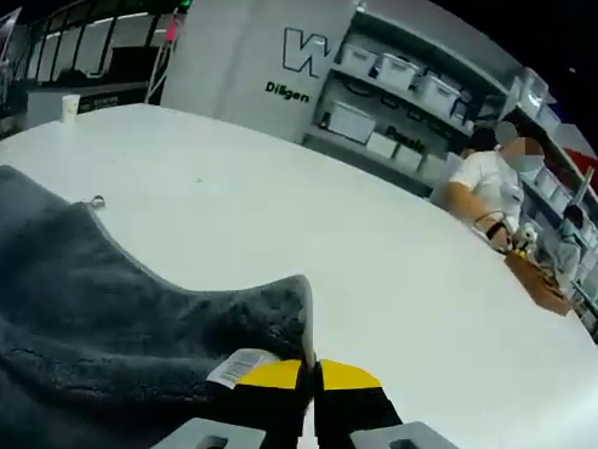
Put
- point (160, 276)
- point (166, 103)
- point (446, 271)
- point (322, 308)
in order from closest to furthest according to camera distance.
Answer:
point (160, 276)
point (322, 308)
point (446, 271)
point (166, 103)

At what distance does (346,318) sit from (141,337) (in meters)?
0.20

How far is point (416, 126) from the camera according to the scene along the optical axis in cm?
228.6

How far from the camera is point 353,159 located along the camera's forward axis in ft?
7.82

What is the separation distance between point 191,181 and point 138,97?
256.8 centimetres

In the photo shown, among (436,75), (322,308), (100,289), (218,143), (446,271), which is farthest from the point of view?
(436,75)

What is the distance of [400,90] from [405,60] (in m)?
0.27

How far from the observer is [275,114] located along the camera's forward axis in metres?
2.44

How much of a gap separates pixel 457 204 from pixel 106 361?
46.19 inches

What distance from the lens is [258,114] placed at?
2.45 metres

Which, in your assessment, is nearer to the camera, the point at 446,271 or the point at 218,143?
the point at 446,271

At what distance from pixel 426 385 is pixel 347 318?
0.12 m

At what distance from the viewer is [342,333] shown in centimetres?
23.8

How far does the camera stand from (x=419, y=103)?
164.1 cm

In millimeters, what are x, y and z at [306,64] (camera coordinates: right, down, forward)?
(68, -1595, 2193)

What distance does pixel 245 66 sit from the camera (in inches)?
87.30

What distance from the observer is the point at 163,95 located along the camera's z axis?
2220 millimetres

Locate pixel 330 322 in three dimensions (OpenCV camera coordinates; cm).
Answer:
(3.2, 10.0, 24.7)

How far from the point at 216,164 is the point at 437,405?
55.0 centimetres

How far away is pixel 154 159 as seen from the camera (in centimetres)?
44.1

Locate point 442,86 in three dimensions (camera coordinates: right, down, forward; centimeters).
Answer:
(110.2, -109.9, 156.0)

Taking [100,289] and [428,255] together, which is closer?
[100,289]
